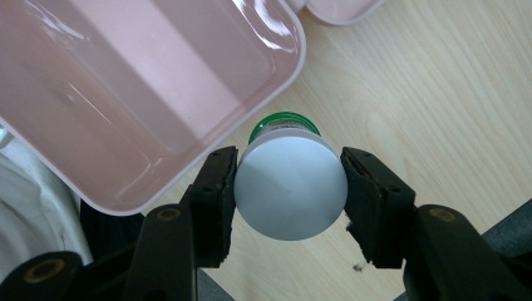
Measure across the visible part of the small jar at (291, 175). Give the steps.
True size ≈ 3.6 cm
Edges: (241, 214), (330, 146)
Apparent size = √((330 - 241)² + (214 - 146)²) = 112 px
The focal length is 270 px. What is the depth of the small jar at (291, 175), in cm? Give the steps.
Depth = focal length × true size / apparent size = 270 × 3.6 / 112 = 8.7 cm
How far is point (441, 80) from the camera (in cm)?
28.4
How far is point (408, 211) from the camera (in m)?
0.070
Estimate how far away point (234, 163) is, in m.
0.094
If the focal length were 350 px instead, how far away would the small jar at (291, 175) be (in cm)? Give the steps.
Depth = focal length × true size / apparent size = 350 × 3.6 / 112 = 11.2 cm
